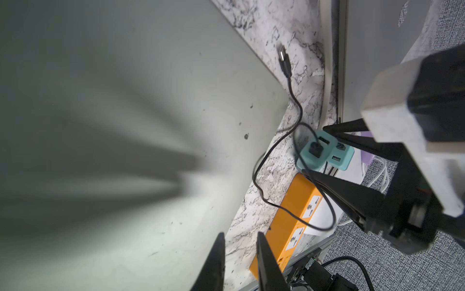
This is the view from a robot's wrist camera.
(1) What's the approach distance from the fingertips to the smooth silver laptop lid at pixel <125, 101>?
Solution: 7 millimeters ahead.
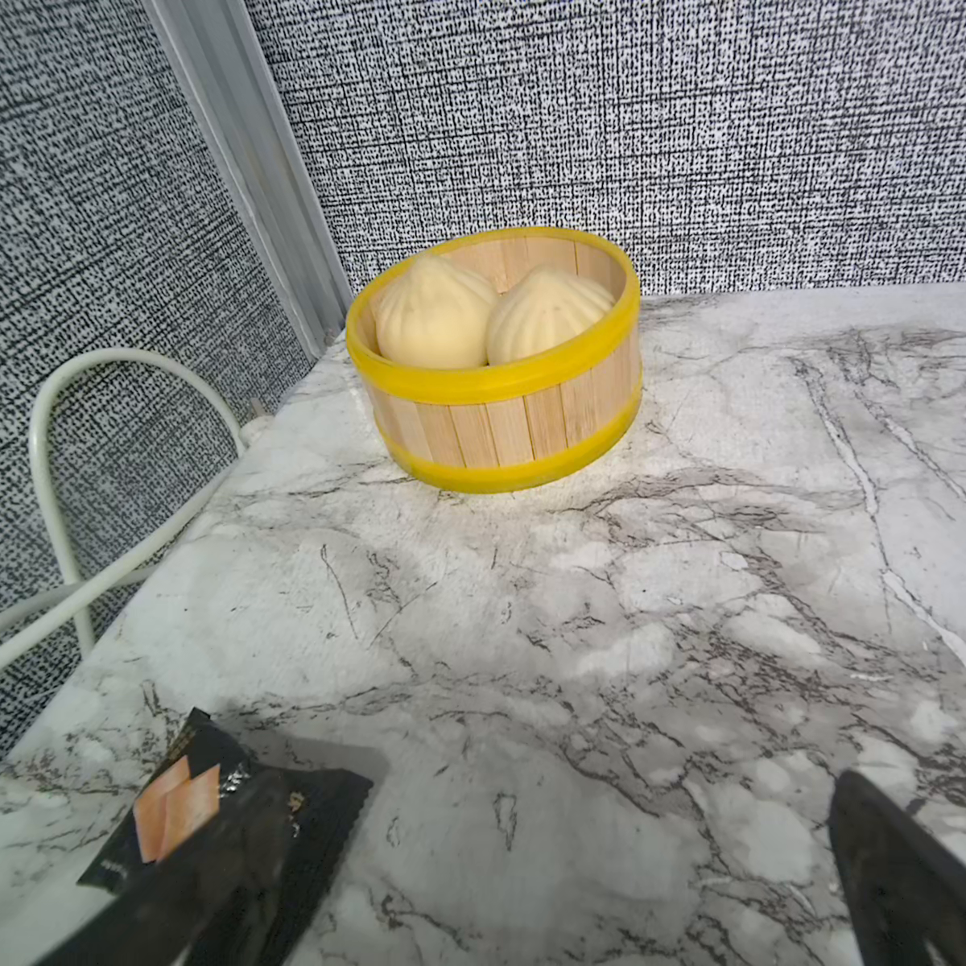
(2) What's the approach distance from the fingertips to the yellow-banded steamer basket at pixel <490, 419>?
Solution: 174 millimeters ahead.
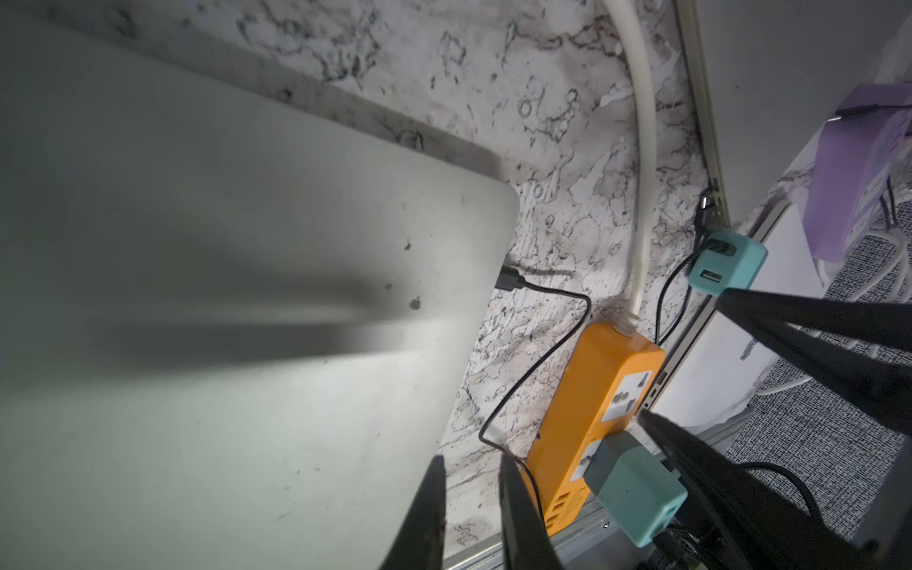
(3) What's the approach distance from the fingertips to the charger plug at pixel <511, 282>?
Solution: 58 millimeters ahead.
